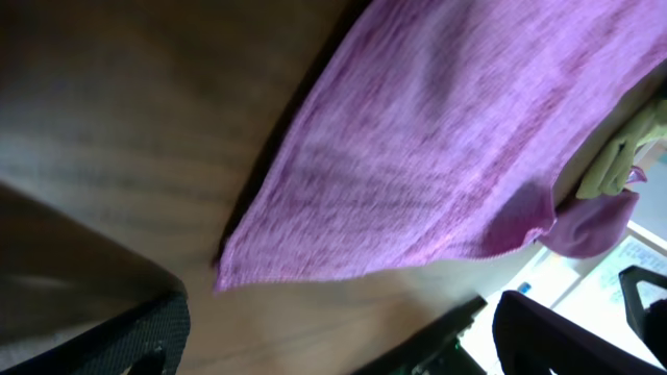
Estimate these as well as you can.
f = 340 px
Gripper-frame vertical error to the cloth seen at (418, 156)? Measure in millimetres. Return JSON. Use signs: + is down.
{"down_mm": -27}
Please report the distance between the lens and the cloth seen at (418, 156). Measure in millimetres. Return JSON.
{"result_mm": 125}
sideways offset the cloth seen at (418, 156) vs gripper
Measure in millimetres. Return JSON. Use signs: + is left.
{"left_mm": -31}
